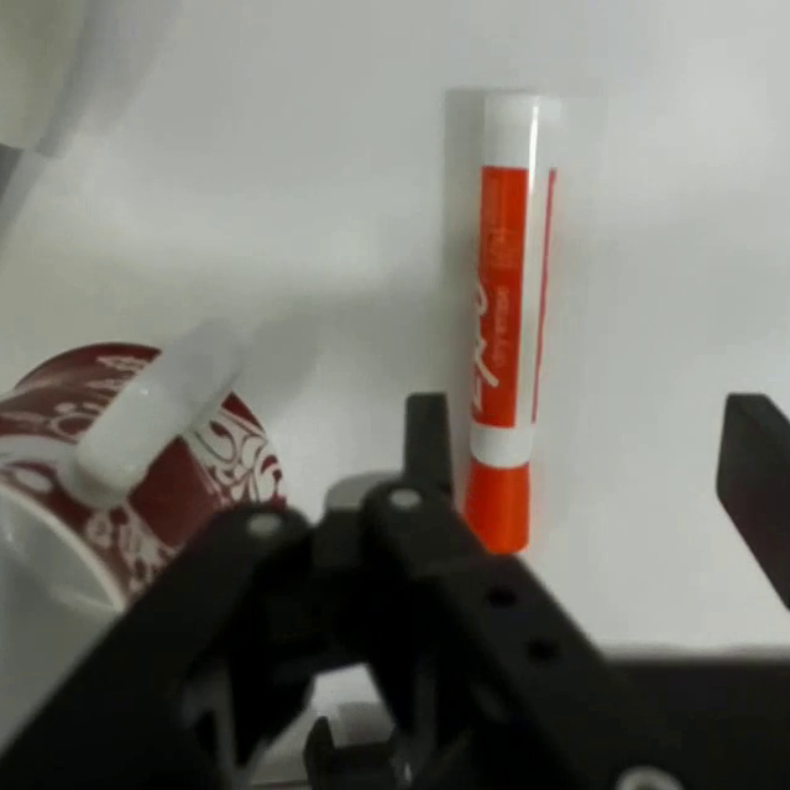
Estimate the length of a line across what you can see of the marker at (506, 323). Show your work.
Physical size ≈ 1.7 cm
Edge pixels: (476, 322), (543, 325)
Size in pixels = √((543 - 476)² + (325 - 322)²) = 67 px
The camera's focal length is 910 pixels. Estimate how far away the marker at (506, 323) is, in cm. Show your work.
Distance = focal length · physical size / size in pixels = 910 · 1.7 / 67 = 23.1 cm
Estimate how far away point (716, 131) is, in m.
0.217
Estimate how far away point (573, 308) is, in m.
0.232
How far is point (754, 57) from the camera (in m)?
0.211
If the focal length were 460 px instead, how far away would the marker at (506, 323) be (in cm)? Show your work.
Distance = focal length · physical size / size in pixels = 460 · 1.7 / 67 = 11.7 cm
